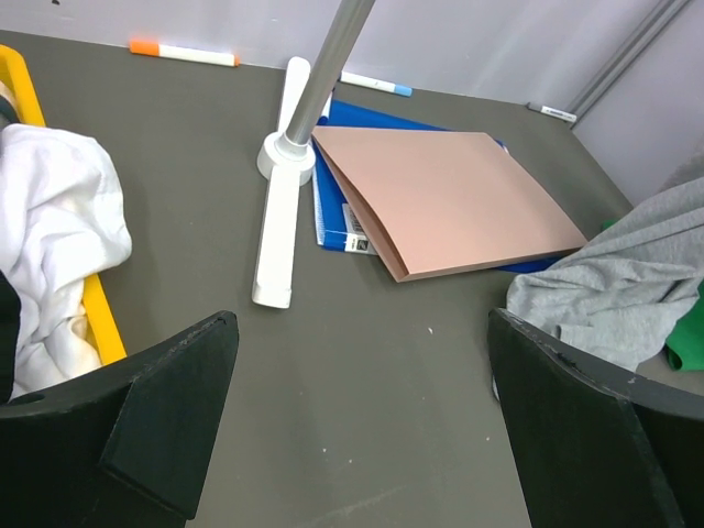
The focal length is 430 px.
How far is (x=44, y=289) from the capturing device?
0.781ft

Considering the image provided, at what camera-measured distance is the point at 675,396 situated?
0.074 m

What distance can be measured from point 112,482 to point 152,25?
0.543 meters

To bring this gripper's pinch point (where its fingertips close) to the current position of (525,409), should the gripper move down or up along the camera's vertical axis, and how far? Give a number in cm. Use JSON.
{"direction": "down", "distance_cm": 1.9}

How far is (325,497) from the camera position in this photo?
0.297 meters

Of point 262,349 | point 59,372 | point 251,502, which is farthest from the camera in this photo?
point 262,349

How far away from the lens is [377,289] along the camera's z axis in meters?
0.421

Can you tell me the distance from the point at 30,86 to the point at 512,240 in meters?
0.471

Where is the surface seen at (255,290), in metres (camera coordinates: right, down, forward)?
(-0.082, 0.021, 0.347)

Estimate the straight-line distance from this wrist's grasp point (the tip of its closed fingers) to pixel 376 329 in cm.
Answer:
24.7

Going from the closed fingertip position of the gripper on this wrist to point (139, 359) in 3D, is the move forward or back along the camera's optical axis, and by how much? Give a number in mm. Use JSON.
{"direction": "back", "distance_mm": 50}

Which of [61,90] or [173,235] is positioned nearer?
[173,235]

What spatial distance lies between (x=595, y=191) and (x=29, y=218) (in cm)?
75.5

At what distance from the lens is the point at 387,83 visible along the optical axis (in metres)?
0.642

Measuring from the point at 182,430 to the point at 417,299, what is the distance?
343 millimetres

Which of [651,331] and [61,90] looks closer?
[61,90]

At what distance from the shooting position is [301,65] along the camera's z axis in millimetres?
554

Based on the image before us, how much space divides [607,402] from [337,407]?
11.16 inches

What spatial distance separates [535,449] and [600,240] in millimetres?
412

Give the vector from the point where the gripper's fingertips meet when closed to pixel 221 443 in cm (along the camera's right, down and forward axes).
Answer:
(-9.4, 10.3, 14.3)

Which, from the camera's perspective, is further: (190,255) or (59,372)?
(190,255)

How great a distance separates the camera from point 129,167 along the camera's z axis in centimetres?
39.5

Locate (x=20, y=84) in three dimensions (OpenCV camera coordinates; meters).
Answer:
(-0.259, -0.139, 0.327)

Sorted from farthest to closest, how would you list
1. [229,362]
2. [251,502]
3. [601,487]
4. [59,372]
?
[251,502] > [59,372] > [229,362] > [601,487]

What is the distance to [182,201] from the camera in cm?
39.5

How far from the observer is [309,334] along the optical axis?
36.5 centimetres

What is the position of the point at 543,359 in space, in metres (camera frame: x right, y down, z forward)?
(0.044, 0.022, 0.101)
